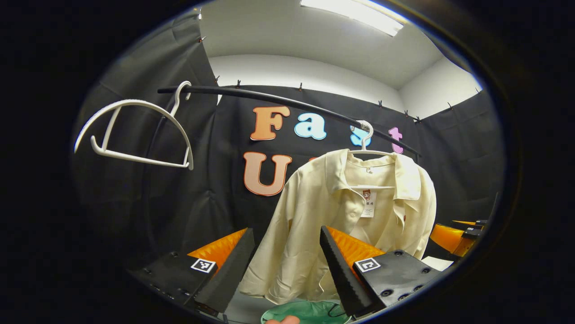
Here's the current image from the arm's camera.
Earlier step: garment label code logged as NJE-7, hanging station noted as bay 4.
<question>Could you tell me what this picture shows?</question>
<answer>A fisheye view past orange and black gripper fingers shows a cream collared shirt hanging from a black rail beside an empty white hanger, with colourful letters on a dark backdrop.</answer>
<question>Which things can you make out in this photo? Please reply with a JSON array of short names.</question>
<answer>["garment on a hanger", "empty hanger", "rail", "colourful letters", "dark curtains", "gripper fingers", "square printed markers", "green item", "ceiling light"]</answer>
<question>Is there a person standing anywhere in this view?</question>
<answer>No, nobody can be seen in this view.</answer>
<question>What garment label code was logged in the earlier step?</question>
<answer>NJE-7</answer>
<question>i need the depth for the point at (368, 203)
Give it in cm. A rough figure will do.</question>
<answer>28</answer>
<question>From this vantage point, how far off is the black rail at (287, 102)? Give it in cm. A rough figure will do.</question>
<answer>28</answer>
